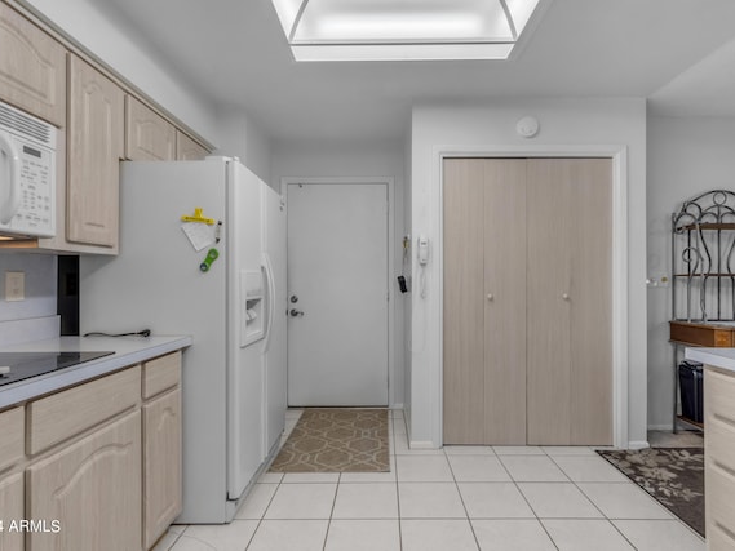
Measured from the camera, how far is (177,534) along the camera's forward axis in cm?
204

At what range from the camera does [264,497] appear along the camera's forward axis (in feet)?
7.84

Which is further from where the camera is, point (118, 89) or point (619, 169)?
point (619, 169)

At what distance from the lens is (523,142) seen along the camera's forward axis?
302 centimetres

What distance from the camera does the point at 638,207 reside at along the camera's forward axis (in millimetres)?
2985

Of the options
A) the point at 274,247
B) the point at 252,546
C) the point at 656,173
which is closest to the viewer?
the point at 252,546

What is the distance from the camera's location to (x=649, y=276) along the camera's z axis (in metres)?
3.34

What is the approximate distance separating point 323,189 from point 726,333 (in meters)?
3.20

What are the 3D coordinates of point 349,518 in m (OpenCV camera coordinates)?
(-0.09, 1.18, 2.16)

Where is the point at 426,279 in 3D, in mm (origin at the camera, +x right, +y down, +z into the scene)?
(411, 26, 3057)

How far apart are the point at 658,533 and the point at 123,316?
8.67 ft

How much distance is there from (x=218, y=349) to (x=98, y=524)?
803 mm

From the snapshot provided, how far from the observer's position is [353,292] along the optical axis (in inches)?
160

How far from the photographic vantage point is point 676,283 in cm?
333

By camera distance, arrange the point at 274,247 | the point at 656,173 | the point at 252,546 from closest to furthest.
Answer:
the point at 252,546 < the point at 274,247 < the point at 656,173

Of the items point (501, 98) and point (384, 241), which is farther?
point (384, 241)

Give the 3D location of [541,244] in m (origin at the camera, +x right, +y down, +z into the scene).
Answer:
(1.20, -0.21, 3.03)

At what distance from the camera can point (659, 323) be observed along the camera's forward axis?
3331mm

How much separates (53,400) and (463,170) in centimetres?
259

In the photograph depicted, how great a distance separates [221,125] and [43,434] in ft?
8.22

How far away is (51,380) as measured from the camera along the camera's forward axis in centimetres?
127

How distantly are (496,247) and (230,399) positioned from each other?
196cm
